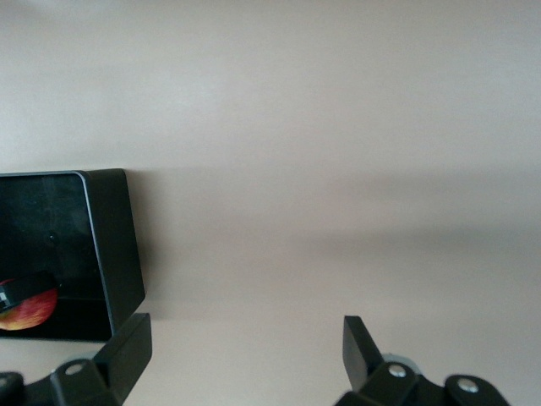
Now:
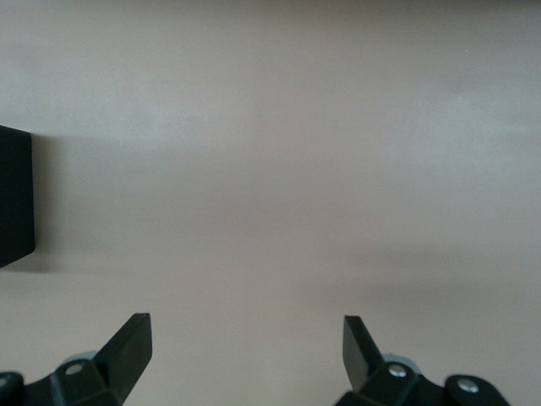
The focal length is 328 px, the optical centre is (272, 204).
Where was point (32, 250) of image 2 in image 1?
[143, 299]
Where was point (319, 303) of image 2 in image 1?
[492, 346]
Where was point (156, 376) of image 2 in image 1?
out of view
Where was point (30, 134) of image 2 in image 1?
[124, 171]
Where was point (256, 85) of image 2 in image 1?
[400, 74]
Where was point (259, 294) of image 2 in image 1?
[411, 337]
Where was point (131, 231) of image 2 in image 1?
[250, 272]
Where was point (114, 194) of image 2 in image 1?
[226, 231]
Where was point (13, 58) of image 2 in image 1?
[96, 84]
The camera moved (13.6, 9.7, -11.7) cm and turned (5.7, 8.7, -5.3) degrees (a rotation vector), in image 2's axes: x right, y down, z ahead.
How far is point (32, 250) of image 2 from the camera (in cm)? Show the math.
Same point in image 1: (143, 299)
Lens distortion: small
With the camera's turn undone = (143, 299) rotated by (-5.7, -8.7, 5.3) degrees = (64, 328)
Parallax in y = 328 − 250 = 78 px
Pixels from centre = 328 − 204 = 124 px
Depth = (focal length × move down − pixels from centre × move ahead) ÷ parallax = (328 × 9.7 − 124 × (-11.7)) ÷ 78 = (3181.6 − (-1450.8)) ÷ 78 = 4632.4 ÷ 78 = 59.4 cm
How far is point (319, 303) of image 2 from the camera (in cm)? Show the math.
Same point in image 1: (492, 346)
Lens distortion: small
With the camera's turn undone = (492, 346) rotated by (-5.7, -8.7, 5.3) degrees = (420, 390)
Parallax in x = 420 − 319 = 101 px
Pixels from centre = 420 − 272 = 148 px
Depth = (focal length × move right − pixels from centre × move ahead) ÷ parallax = (328 × 13.6 − 148 × (-11.7)) ÷ 101 = (4460.8 − (-1731.6)) ÷ 101 = 6192.4 ÷ 101 = 61.3 cm
